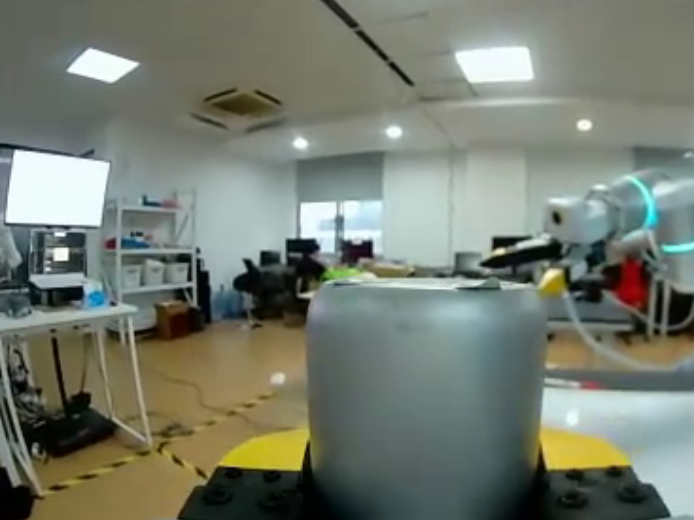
Of the spot at [303, 167] and the spot at [303, 466], the one farther from the camera is the spot at [303, 167].
The distance from the camera to the spot at [318, 138] is 5.11 m.
Taking depth into account, the spot at [373, 299] and the spot at [379, 99] are 4.30 m apart.
In camera coordinates, the spot at [373, 299] has a depth of 0.07 m.
The distance between the lens and the spot at [379, 99] is 4.01 m.
